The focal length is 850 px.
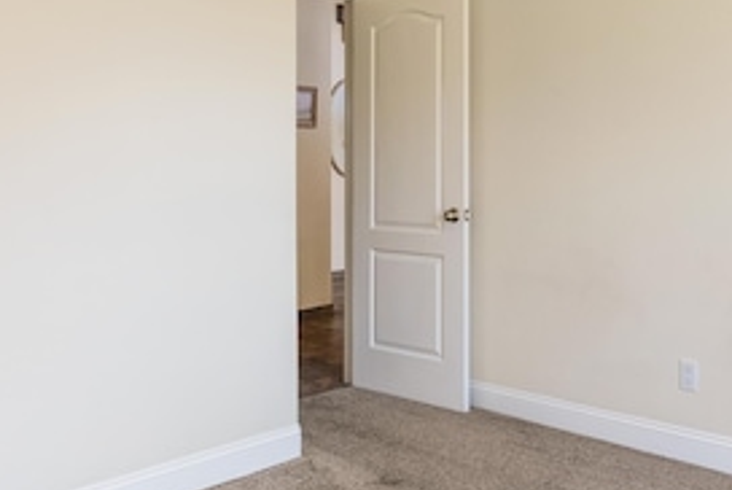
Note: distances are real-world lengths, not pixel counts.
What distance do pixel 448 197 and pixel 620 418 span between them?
1.27 meters

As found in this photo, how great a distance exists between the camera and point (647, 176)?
3347 millimetres

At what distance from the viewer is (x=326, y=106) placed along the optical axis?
23.1ft

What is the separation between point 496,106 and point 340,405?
5.35ft

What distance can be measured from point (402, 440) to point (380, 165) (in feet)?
4.56

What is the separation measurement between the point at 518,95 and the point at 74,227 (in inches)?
77.1

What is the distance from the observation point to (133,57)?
2.98 meters

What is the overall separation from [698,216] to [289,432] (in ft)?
6.04

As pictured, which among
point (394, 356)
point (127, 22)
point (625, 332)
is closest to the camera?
point (127, 22)

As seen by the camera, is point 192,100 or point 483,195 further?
point 483,195

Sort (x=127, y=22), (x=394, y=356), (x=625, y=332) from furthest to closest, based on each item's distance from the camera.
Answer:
(x=394, y=356) → (x=625, y=332) → (x=127, y=22)

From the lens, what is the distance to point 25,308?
9.28 feet

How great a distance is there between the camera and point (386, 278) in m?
4.39

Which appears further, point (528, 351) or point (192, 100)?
point (528, 351)

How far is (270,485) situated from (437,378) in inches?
44.8

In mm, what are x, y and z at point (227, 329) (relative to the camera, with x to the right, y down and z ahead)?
(-501, 306, 3360)

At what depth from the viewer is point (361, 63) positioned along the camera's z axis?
4.39 meters

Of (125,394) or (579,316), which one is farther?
(579,316)

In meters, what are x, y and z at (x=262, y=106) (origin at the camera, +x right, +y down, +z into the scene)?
(-0.39, -0.55, 3.37)

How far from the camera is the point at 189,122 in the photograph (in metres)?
3.16

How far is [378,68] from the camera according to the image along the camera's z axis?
430cm

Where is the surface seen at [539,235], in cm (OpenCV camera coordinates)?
(80, -5, 380)

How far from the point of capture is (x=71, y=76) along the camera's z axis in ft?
9.33
